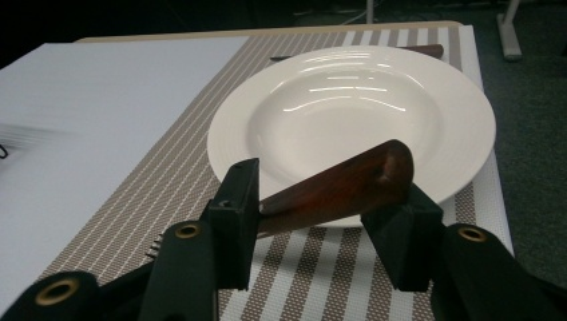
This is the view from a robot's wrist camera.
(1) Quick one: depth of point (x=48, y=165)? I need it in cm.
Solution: Depth: 31.3 cm.
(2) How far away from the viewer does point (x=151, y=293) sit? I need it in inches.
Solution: It's 2.0 in away.
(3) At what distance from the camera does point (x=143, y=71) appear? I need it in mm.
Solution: Its depth is about 435 mm.
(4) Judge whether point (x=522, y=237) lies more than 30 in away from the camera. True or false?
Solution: true
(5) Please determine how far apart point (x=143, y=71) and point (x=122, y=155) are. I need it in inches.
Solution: Around 7.5 in.
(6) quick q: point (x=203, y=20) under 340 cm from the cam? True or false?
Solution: true
